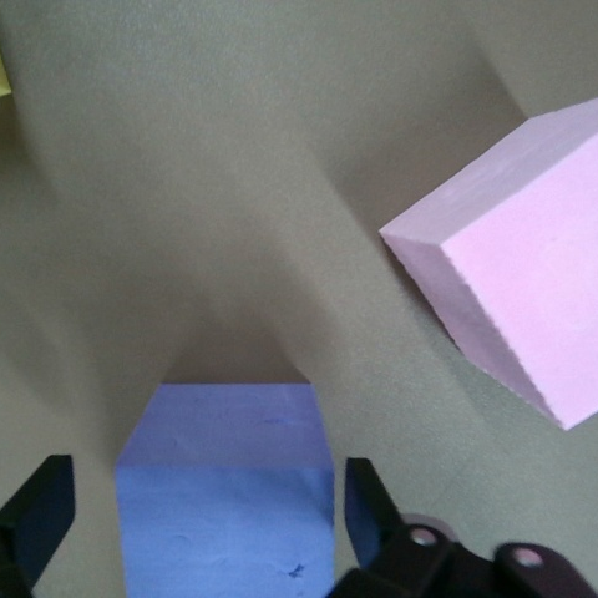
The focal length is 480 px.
If you nudge a selection box from the purple block at [223, 436] to the pink block at [535, 287] on this image using arrow keys, do you press left or right? Answer: right
Which is nearer to bumping into the top border of the picture: the purple block at [223, 436] or the pink block at [535, 287]? Answer: the pink block
If this image is rotated 90 degrees counterclockwise, would the pink block at [535, 287] end up below or above the gripper? Answer: above
